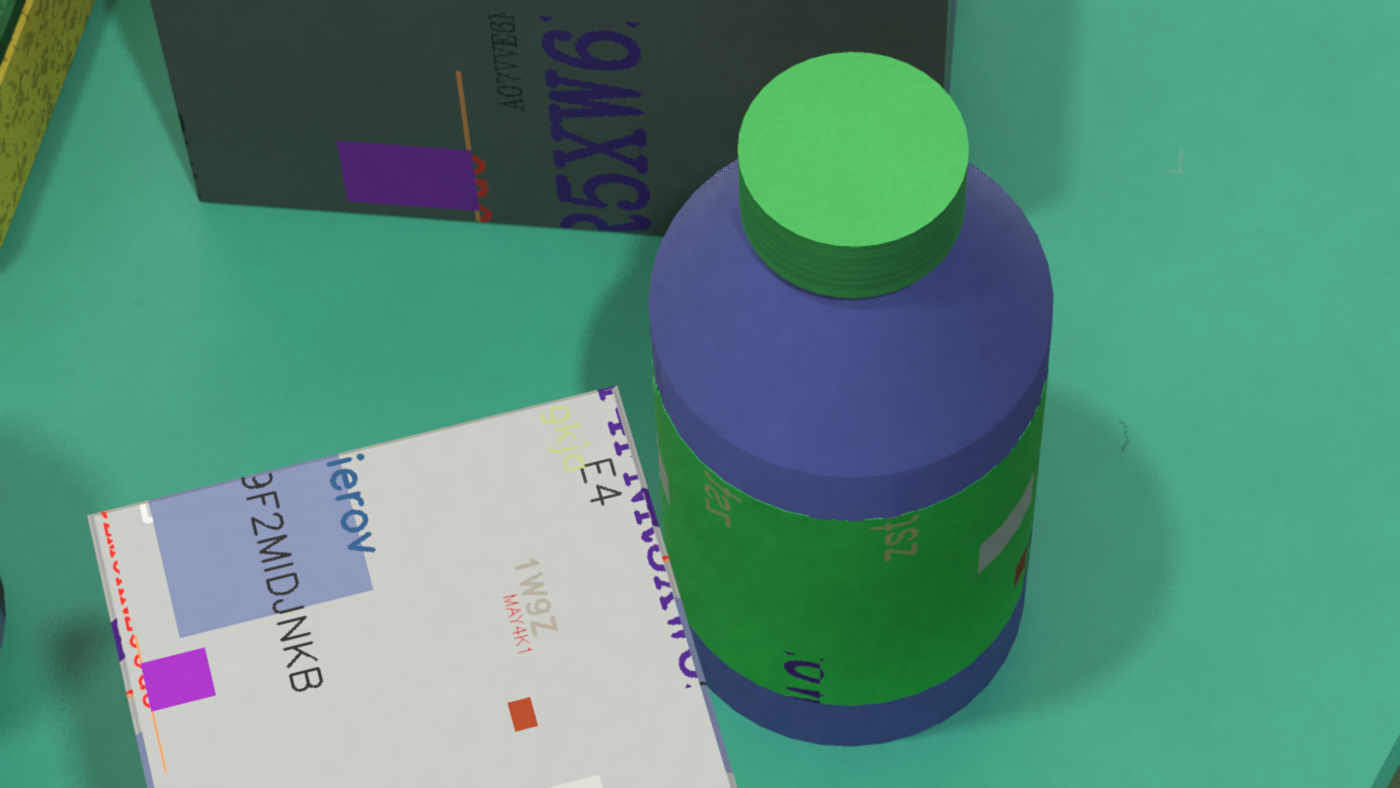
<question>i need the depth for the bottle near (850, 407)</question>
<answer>54.6 centimeters</answer>
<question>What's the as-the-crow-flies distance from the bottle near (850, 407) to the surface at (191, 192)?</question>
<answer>17.3 centimeters</answer>
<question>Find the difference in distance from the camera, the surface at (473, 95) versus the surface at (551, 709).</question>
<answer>19.3 centimeters</answer>
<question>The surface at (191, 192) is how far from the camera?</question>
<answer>68.0 centimeters</answer>
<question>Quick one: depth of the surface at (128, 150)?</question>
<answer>68.4 centimeters</answer>
